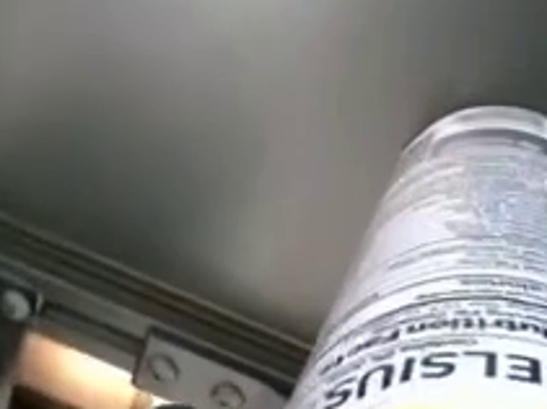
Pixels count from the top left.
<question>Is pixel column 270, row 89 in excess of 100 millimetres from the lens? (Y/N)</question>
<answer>Y</answer>
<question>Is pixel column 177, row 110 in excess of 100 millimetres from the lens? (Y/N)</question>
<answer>Y</answer>
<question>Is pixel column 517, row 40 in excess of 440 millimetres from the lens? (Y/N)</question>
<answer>N</answer>
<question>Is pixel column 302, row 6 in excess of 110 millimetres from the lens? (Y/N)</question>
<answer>Y</answer>
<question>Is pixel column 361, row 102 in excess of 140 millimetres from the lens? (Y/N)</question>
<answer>Y</answer>
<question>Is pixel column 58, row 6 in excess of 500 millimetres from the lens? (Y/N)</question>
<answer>N</answer>
